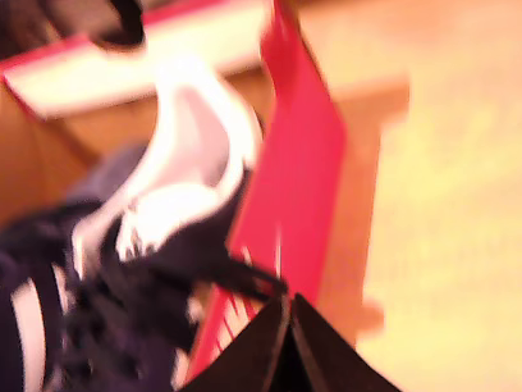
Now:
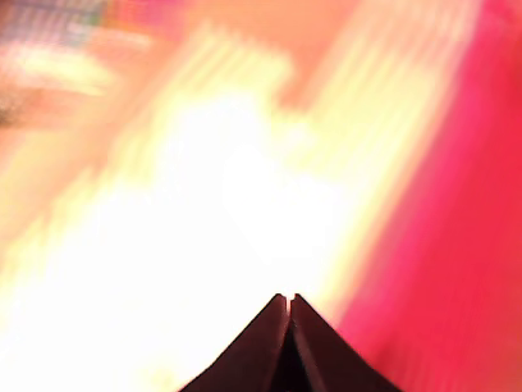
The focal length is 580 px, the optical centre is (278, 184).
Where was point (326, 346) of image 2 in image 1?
on the gripper
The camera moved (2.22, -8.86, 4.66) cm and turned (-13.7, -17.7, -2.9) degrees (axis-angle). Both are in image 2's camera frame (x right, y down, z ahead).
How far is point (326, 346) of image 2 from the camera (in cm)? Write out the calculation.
Match in image 1: it moves with the camera, so can't triangulate
Depth by eye ~ 10.2 cm
